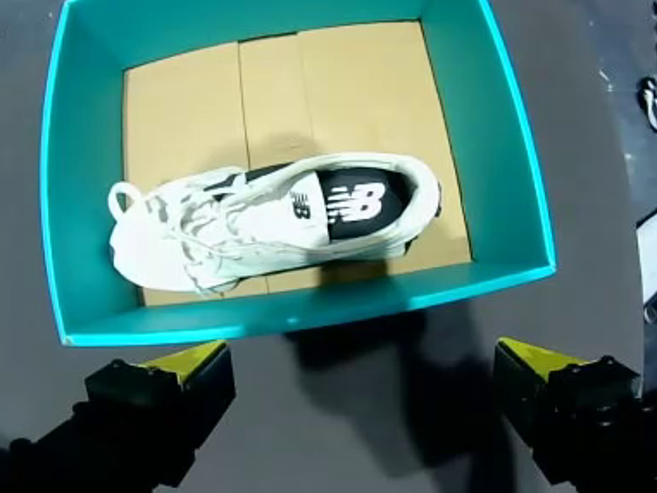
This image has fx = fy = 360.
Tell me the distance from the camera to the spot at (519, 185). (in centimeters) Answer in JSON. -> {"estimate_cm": 24.5}
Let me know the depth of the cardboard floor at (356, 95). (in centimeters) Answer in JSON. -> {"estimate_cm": 36.0}
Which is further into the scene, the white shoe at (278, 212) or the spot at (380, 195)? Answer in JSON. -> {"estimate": "spot at (380, 195)"}
